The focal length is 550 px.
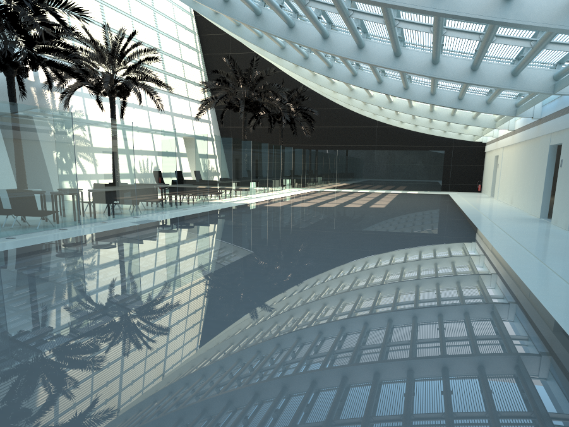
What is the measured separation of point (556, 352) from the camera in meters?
4.68

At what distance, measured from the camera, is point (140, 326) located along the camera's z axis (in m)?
5.24

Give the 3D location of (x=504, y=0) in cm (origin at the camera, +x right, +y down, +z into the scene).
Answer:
(314, -297, 854)

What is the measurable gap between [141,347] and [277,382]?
140 cm

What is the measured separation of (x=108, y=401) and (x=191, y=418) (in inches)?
25.0

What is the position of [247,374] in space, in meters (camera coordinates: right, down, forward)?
(-0.28, 1.21, 4.02)

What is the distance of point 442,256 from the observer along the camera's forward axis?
32.8ft

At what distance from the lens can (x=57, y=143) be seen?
13.0 meters

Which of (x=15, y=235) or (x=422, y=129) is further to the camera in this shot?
(x=422, y=129)

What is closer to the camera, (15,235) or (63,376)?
(63,376)

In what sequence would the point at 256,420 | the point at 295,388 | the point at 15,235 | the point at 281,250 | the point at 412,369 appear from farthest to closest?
the point at 15,235 > the point at 281,250 > the point at 412,369 > the point at 295,388 > the point at 256,420

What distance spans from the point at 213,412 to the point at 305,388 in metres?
0.74

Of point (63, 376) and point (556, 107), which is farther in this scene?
point (556, 107)

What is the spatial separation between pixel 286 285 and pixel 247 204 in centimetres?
1602

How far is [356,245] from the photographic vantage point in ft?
37.1

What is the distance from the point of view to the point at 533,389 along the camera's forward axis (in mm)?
3828

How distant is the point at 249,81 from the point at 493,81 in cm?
1680

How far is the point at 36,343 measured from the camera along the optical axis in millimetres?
4674

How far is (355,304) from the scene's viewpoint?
20.7ft

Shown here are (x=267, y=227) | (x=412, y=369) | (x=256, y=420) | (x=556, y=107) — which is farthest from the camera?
(x=556, y=107)

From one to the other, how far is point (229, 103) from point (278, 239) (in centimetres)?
1874

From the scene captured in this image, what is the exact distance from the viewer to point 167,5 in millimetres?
37494

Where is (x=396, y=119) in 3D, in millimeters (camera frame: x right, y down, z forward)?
(6371, -5200, 32701)
